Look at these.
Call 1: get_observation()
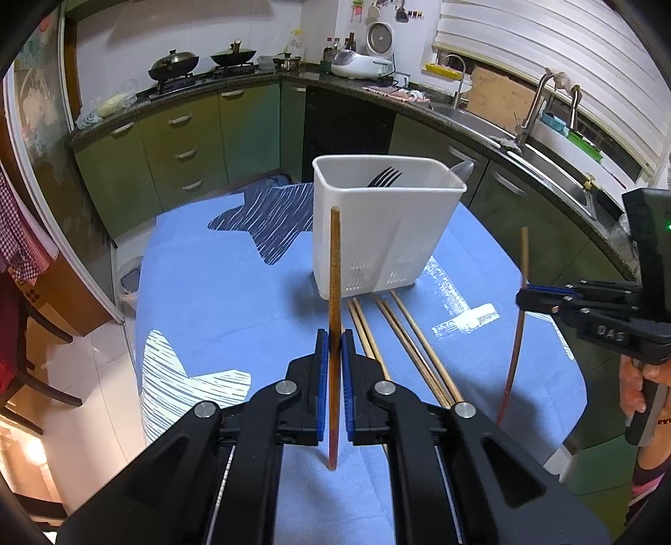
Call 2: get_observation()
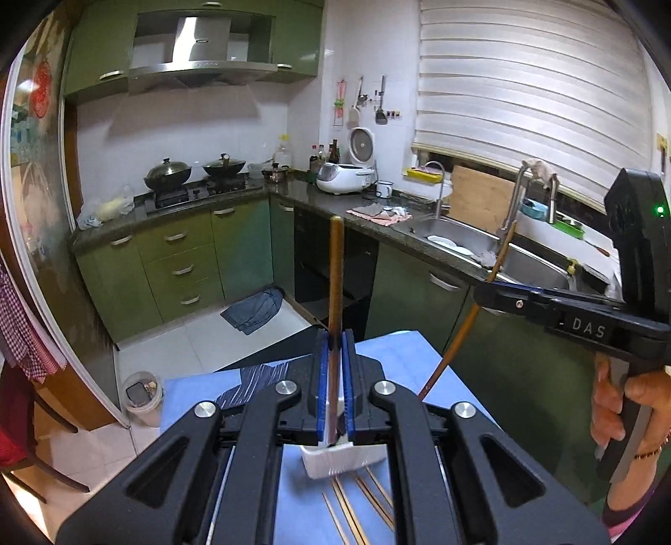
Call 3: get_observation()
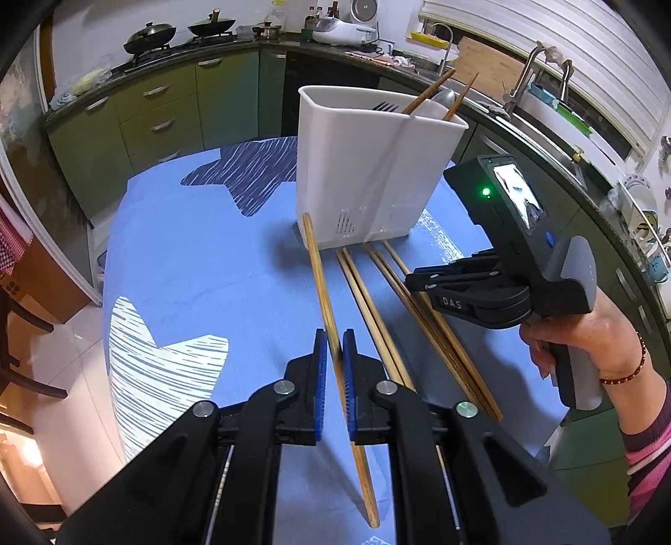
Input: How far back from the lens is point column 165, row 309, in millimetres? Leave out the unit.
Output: 213
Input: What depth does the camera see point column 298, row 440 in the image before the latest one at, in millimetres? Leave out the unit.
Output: 65
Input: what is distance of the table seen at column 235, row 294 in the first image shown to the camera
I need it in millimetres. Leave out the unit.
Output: 306
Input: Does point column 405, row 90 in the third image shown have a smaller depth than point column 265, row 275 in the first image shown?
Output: No
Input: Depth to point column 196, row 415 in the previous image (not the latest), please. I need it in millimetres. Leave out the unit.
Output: 61
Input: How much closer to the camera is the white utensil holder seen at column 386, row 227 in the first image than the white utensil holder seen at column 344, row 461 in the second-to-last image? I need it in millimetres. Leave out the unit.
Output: 42
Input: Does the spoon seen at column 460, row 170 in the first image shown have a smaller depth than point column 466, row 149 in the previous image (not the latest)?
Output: Yes
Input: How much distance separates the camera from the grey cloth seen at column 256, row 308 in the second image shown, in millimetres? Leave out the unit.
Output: 1773
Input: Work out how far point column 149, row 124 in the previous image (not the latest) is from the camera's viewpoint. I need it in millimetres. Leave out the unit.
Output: 1207
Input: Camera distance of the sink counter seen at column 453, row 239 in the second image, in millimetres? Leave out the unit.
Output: 981
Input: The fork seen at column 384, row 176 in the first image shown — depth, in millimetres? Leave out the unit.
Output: 252
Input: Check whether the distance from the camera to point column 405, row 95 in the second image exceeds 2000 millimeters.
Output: No
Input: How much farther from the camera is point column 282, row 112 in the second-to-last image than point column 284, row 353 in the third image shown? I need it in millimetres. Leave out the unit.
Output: 1659
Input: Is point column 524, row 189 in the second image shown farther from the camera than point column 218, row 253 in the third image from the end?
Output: Yes
